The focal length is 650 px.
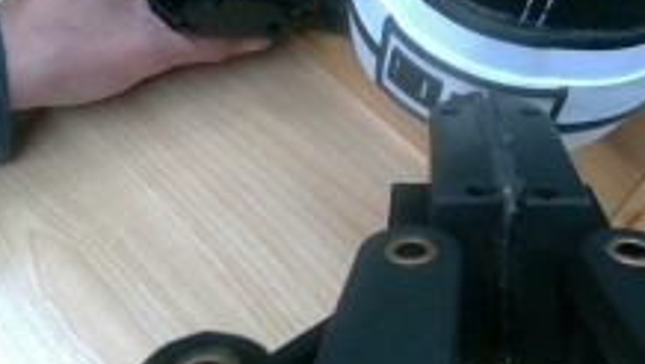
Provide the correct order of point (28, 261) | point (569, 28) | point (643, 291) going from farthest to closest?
point (28, 261) → point (569, 28) → point (643, 291)

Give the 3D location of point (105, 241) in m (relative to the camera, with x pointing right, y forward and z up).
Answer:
(-0.104, 0.339, -0.028)

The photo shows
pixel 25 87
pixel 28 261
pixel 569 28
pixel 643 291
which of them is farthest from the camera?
pixel 28 261

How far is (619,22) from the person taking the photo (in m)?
0.128

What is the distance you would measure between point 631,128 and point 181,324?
263mm

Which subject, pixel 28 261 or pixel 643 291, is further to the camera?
pixel 28 261

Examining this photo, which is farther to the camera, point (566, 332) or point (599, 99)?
point (599, 99)

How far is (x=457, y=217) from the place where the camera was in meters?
0.080

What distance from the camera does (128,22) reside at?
309 mm

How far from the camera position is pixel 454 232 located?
81 mm

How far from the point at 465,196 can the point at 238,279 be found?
0.843ft

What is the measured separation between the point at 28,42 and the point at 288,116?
132mm

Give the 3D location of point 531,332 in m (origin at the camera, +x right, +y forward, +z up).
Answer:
(0.027, 0.081, -0.019)

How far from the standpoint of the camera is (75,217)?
0.345 meters

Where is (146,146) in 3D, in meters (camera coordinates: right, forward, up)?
(-0.092, 0.363, 0.020)

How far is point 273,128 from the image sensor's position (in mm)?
365

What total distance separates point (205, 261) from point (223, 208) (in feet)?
0.095

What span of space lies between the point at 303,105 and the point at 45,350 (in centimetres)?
17.2

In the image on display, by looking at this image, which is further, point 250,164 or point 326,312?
point 250,164

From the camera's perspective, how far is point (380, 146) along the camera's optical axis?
35.8cm

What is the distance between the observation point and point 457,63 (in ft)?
0.463

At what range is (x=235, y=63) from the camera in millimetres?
387

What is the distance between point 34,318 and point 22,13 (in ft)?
0.455
